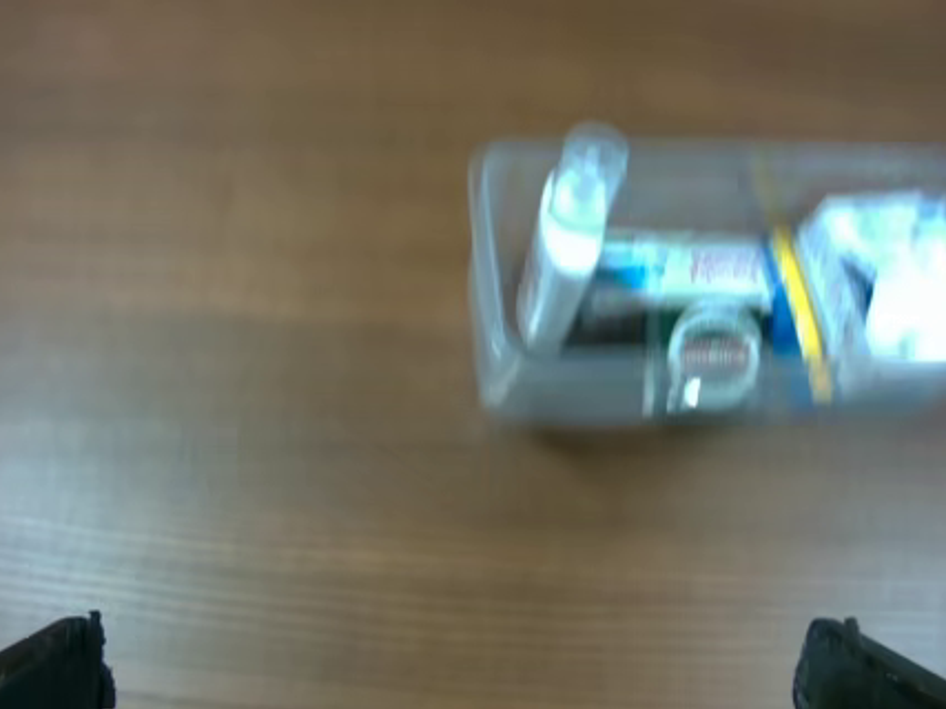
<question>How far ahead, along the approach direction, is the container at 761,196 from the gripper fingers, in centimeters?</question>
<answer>36.3 centimeters</answer>
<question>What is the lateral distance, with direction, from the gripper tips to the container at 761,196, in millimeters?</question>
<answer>right: 180 millimeters</answer>
